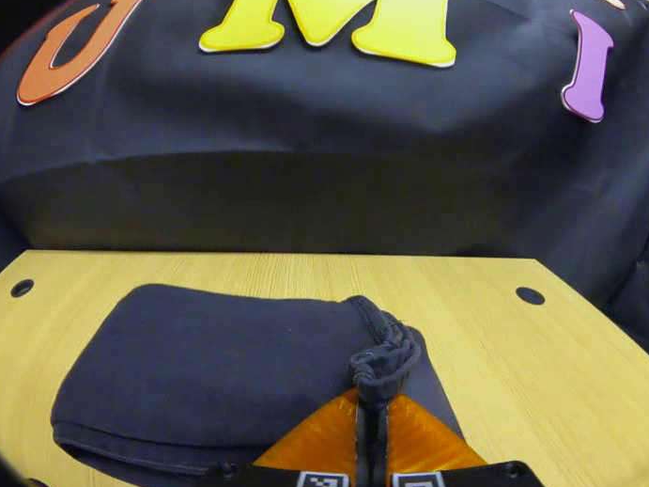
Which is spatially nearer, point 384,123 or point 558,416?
point 558,416

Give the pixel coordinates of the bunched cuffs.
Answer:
[382, 356]

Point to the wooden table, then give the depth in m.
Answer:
[579,398], 0.165 m

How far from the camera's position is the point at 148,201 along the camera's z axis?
0.357 meters

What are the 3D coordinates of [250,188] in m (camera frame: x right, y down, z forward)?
(-0.095, -0.079, 0.367)

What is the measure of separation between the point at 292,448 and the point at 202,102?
1.264ft

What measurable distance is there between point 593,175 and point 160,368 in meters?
0.634

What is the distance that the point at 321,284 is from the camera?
34.5cm

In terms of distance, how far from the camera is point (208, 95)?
30.7 centimetres

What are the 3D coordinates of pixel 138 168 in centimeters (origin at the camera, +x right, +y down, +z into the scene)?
(-25.3, -11.7, 33.6)

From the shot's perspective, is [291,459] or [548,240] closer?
[291,459]

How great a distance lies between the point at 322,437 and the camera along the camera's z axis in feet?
0.297

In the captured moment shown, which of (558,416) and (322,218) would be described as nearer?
(558,416)

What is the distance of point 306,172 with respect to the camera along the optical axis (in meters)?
0.363

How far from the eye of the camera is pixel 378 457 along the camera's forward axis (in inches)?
2.99

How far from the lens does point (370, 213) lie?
15.69 inches

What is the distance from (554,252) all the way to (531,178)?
164mm

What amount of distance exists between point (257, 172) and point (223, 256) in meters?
0.135

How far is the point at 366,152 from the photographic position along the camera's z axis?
35.3cm

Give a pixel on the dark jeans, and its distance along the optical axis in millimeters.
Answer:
(203,360), 193 millimeters
